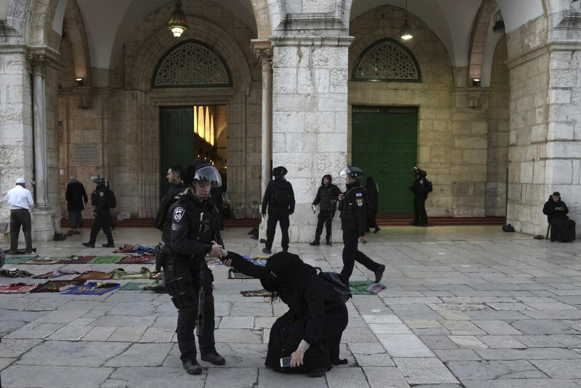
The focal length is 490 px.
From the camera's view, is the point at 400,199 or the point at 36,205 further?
the point at 400,199

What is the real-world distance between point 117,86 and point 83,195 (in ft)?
14.7

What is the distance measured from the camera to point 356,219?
260 inches

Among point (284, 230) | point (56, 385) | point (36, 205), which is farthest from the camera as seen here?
point (36, 205)

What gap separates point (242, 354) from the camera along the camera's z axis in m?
4.30

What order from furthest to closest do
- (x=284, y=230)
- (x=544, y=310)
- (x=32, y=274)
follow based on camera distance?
(x=284, y=230)
(x=32, y=274)
(x=544, y=310)

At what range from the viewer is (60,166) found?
15.5 m

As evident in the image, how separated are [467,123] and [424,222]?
148 inches

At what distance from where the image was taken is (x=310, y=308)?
11.9 feet

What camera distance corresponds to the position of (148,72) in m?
15.5

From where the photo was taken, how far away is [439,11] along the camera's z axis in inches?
587

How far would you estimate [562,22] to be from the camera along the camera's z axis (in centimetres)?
1077

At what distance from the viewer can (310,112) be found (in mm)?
10289

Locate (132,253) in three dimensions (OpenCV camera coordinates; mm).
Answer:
(-3067, 1148, 9594)

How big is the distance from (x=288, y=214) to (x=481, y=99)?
9.60 metres

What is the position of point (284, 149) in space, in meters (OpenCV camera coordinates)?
(-0.12, -0.93, 10.30)

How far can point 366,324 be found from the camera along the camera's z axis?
521cm

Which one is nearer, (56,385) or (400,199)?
(56,385)

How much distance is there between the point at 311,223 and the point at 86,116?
29.1 feet

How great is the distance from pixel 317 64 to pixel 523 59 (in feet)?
17.5

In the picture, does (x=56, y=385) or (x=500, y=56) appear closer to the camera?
(x=56, y=385)

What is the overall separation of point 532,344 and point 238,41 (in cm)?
1306

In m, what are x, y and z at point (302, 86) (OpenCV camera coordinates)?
(0.25, -2.24, 10.27)
